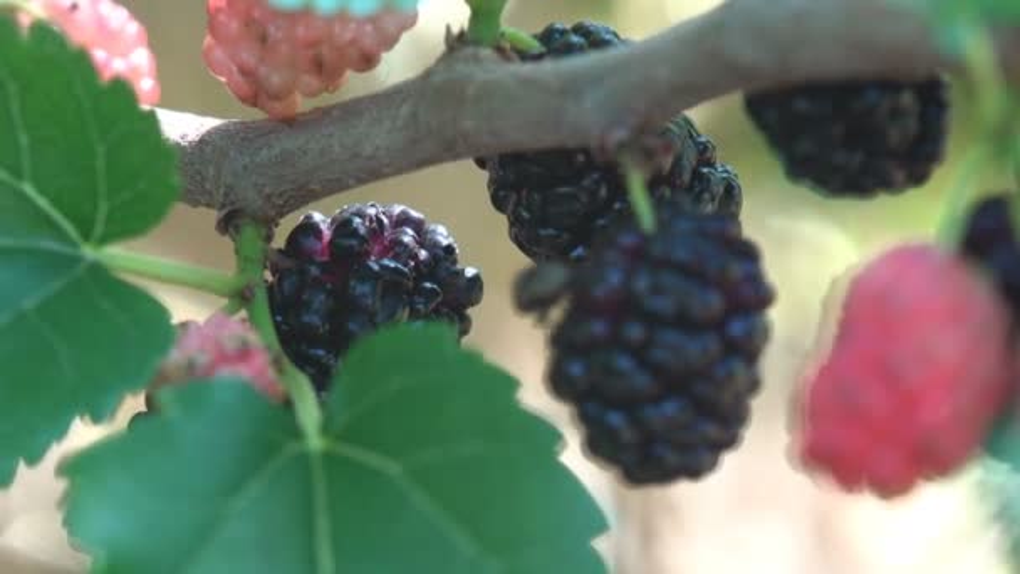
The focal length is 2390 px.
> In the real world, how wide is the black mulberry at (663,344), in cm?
Around 1.4 cm, I'd say.
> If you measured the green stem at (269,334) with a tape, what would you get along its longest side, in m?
I'd guess 0.020 m.
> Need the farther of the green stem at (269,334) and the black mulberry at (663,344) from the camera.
It's the green stem.
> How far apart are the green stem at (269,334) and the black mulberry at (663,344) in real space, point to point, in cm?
About 4.6 cm apart.
